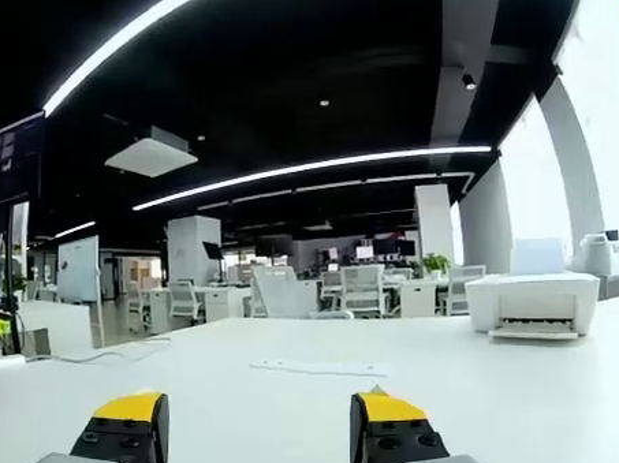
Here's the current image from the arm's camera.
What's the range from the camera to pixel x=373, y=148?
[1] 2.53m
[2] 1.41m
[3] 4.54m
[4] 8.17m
[3]
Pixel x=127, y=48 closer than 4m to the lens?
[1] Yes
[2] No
[1]
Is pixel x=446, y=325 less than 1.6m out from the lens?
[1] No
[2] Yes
[2]
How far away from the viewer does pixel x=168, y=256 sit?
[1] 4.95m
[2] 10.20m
[1]
